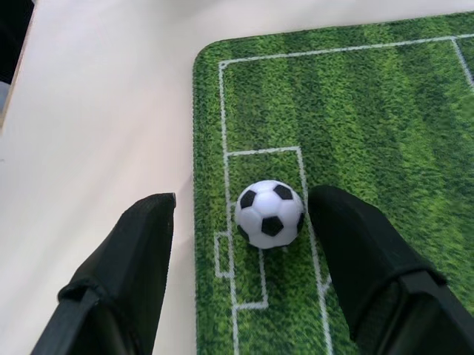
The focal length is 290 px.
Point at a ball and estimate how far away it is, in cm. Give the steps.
Location: (269, 214)
Opposite edges: (236, 219), (303, 208)
Span in pixels = sqrt((303 - 236)**2 + (219 - 208)**2) = 68 px
Real span ~ 2.1 cm
Depth = focal length * real span / span in pixels = 290 * 2.1 / 68 = 9.0 cm
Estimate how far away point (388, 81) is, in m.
0.129
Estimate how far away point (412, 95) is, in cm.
12.5
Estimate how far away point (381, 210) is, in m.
0.107
